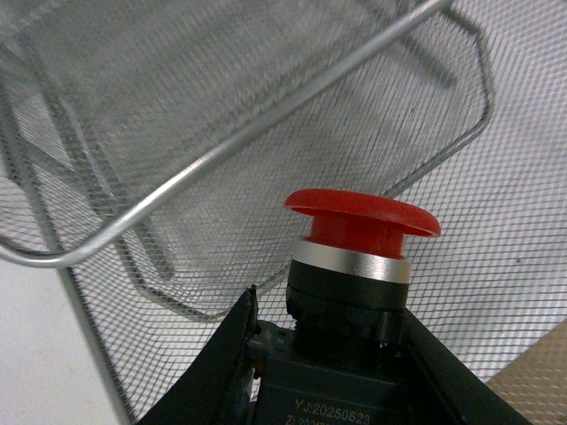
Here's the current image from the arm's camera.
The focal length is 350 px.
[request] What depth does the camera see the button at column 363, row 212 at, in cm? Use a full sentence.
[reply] Along the camera's viewing axis, the button at column 363, row 212 is 7.4 centimeters out.
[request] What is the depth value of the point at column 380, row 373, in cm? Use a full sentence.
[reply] The point at column 380, row 373 is at a depth of 7.6 centimeters.
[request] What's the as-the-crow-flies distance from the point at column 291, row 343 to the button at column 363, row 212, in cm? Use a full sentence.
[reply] Measured point to point, the point at column 291, row 343 and the button at column 363, row 212 are 3.6 centimeters apart.
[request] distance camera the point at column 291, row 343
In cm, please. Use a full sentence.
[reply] The distance between the lens and the point at column 291, row 343 is 8.4 centimeters.
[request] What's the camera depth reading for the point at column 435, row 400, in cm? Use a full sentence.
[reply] The point at column 435, row 400 has a depth from the camera of 6.8 centimeters.
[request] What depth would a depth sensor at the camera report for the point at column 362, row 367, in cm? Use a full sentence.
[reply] The point at column 362, row 367 lies at roughly 7.6 centimeters from the camera.
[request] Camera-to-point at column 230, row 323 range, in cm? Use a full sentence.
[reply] The image puts the point at column 230, row 323 at a depth of 8.4 centimeters.
